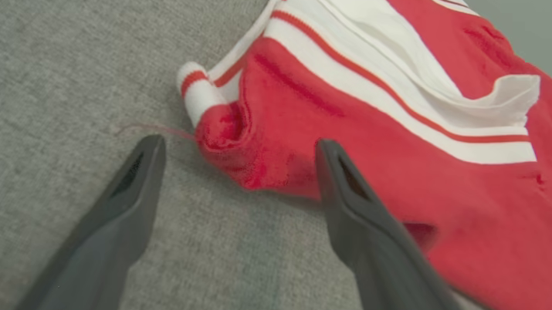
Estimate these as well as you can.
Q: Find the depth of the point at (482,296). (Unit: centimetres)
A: Roughly 15.2 cm.
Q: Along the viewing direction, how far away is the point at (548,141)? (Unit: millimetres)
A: Roughly 239 mm.
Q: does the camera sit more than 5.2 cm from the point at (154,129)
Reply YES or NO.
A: YES.
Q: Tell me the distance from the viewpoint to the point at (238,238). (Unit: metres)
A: Roughly 0.100 m.
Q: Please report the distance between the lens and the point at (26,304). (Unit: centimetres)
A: Roughly 5.7 cm.
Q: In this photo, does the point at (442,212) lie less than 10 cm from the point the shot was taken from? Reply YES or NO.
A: NO.
